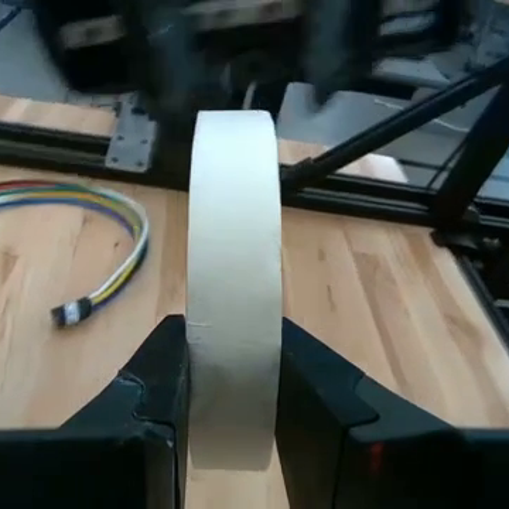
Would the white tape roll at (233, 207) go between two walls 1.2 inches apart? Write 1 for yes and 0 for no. 1
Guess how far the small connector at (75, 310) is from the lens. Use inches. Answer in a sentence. It's roughly 15.8 inches from the lens.
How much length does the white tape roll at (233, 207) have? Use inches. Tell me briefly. Roughly 3.1 inches at its longest.
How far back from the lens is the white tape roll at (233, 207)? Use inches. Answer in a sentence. I'd say 3.6 inches.
